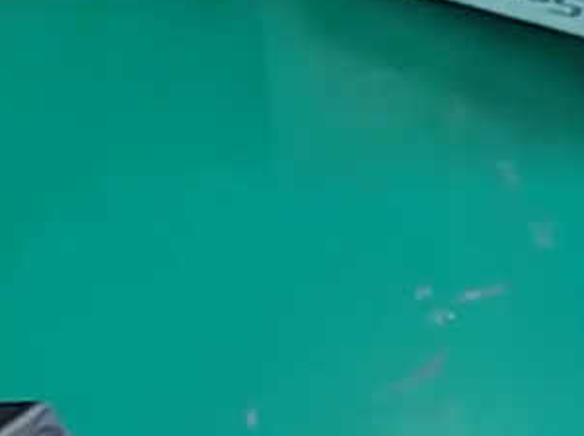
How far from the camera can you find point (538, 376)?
31.7cm

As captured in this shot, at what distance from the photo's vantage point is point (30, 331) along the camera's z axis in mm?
341

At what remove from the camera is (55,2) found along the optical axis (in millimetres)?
394

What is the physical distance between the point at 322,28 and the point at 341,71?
17mm

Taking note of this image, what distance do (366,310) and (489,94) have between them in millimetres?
77

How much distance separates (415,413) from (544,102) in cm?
10.1

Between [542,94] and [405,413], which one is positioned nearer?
[405,413]

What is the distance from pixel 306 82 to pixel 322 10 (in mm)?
26

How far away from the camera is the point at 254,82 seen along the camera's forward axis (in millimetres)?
375

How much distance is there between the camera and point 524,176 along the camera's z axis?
347 mm

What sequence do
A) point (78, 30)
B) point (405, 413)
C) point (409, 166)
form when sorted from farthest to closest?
1. point (78, 30)
2. point (409, 166)
3. point (405, 413)

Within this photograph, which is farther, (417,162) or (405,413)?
(417,162)

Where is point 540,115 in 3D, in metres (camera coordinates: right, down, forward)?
(0.070, -0.029, 0.358)

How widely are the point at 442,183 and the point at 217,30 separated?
88 mm

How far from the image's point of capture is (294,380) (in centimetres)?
32.3

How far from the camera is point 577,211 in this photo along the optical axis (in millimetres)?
340

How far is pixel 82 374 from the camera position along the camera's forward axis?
33.2 centimetres

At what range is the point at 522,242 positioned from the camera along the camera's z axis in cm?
33.6

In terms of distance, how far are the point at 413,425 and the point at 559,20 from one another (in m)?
0.12

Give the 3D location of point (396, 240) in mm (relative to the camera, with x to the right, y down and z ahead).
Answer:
(28, 6, 340)

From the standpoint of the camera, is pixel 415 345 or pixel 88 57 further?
pixel 88 57

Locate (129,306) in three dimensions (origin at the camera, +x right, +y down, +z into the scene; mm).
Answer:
(-43, 23, 343)

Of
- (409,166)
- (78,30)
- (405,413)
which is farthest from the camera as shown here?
(78,30)
